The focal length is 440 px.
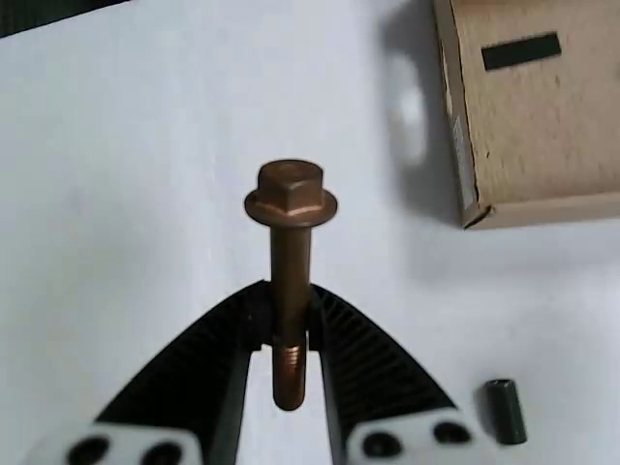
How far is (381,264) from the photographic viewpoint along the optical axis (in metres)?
0.294

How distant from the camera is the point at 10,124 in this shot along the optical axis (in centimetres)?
36.3

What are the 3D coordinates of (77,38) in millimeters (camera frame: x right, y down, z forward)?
(-194, -162, 365)

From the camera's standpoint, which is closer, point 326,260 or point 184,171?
point 326,260

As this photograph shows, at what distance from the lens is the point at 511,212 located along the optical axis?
0.769 feet

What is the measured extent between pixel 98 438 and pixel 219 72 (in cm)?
31.0

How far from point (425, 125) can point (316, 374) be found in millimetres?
184

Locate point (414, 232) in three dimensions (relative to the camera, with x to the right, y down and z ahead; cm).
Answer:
(7.0, 0.0, 29.4)

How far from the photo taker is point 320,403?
0.932 feet

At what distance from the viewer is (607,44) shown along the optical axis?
0.943 feet

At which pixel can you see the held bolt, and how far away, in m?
(289, 243), 0.108 m

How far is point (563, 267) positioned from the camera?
0.275 metres

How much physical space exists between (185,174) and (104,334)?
0.130m

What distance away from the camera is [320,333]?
116 mm

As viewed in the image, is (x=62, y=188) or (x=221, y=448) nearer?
(x=221, y=448)

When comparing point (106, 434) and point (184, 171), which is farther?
point (184, 171)

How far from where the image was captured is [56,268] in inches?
13.10

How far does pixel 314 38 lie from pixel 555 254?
225 millimetres
